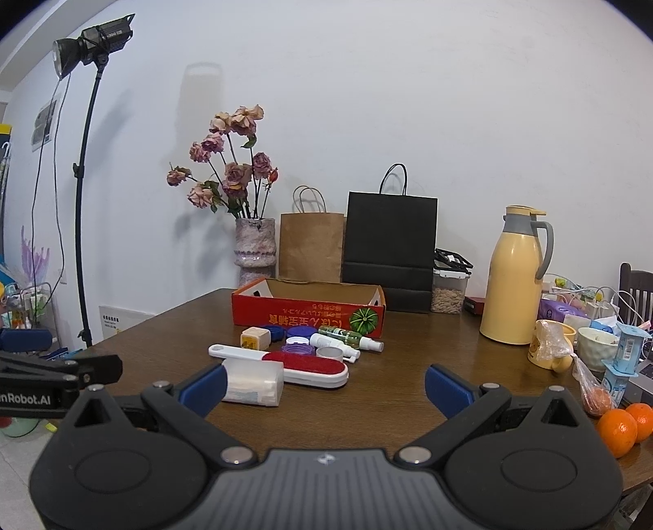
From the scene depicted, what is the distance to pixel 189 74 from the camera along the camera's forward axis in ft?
2.975

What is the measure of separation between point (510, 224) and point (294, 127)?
2.407 feet

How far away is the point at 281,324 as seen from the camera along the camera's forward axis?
645mm

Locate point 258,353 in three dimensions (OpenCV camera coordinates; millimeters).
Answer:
(-112, 94, 471)

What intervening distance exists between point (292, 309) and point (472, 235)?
0.634 m

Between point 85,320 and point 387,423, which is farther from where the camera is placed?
point 85,320

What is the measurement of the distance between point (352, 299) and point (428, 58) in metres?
0.879

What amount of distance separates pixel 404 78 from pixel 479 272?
2.305ft

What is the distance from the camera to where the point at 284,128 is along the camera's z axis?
909 mm

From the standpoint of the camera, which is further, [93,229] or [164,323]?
[93,229]

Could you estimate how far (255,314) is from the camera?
2.125 feet

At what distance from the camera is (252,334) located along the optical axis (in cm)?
52.4

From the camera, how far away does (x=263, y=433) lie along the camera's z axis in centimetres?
31.2

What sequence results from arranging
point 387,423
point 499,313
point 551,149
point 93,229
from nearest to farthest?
point 387,423
point 499,313
point 551,149
point 93,229

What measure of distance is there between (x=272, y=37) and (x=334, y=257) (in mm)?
903

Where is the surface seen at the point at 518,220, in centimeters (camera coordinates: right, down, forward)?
(42.8, -16.8, 57.1)

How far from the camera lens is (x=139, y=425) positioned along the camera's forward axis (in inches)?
2.91

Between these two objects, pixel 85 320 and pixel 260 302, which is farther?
pixel 85 320

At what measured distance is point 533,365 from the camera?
0.486 meters

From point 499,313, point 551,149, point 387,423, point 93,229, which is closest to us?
point 387,423

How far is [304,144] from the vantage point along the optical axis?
911 mm

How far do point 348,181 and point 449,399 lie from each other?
902 millimetres

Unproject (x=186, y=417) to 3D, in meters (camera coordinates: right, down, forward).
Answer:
(-0.036, 0.032, 0.068)
